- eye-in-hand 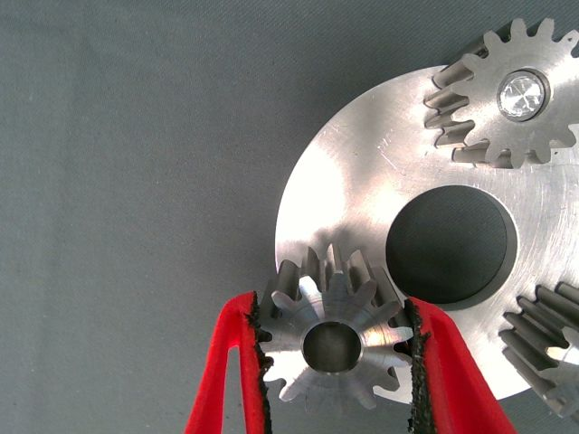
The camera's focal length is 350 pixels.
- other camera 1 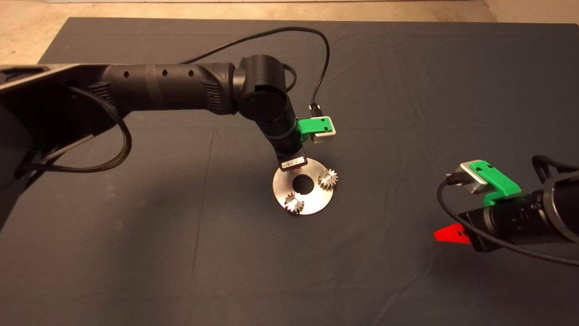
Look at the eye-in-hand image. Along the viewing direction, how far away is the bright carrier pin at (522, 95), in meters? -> ~0.10 m.
